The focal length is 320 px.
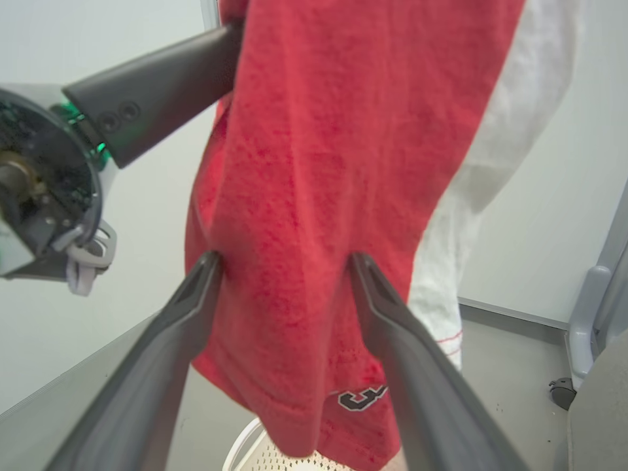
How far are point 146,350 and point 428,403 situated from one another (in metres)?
0.059

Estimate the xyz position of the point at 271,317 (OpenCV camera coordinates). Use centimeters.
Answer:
(-1.4, 2.7, 10.5)

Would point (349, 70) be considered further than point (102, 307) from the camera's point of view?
No

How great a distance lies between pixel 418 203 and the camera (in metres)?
0.120

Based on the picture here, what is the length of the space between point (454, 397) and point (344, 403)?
8.4cm

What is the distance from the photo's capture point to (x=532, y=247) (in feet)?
2.497

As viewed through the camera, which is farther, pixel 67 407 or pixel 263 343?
pixel 67 407

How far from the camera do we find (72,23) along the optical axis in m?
0.553

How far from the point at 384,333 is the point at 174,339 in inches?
2.01

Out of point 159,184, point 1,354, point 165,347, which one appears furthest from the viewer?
point 159,184

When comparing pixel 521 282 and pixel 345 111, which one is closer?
pixel 345 111

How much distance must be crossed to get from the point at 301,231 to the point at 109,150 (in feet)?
0.201

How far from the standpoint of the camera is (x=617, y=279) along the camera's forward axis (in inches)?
27.62

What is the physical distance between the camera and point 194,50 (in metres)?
0.091

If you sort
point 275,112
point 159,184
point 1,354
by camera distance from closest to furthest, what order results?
point 275,112
point 1,354
point 159,184

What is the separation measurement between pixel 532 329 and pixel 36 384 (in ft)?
3.826

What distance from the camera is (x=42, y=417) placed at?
572 mm

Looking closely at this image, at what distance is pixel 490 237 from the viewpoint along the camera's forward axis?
792mm

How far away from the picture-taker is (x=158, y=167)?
0.744 m

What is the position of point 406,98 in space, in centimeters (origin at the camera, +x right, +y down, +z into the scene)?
(3.0, -4.5, 10.8)

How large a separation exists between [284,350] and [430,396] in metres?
0.052

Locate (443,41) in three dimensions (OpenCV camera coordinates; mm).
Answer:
(40, -60, 103)

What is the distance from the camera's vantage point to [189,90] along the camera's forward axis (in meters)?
0.094
